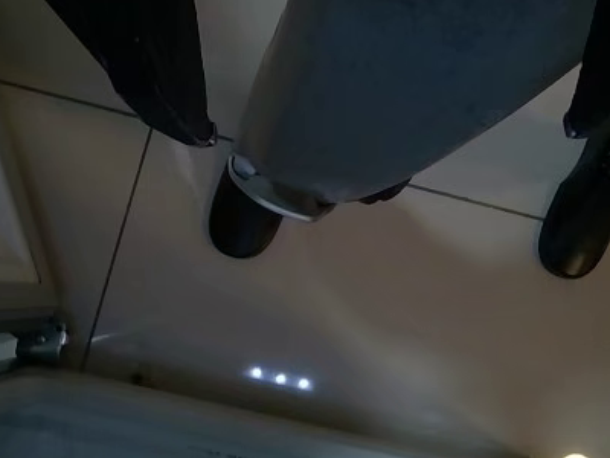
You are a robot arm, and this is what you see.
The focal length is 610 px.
**What's the distance to the surface at (x=427, y=130) from the camera position? [cm]**
Approximately 15.4 centimeters

**Are the camera and the surface at (x=414, y=81) separated by more than 30 centimeters? Write 1 for yes and 0 for no.**
0

**what is distance of the surface at (x=401, y=3) to the camera
[cm]**
Approximately 11.4 centimeters

**How far into the scene is the surface at (x=209, y=452), counting from the camera? [cm]**
Approximately 46.7 centimeters

**Give me the range from the camera to the surface at (x=571, y=164). [cm]**
Approximately 62.4 centimeters

**Depth reading at the surface at (x=427, y=238)? [cm]**
Approximately 60.8 centimeters

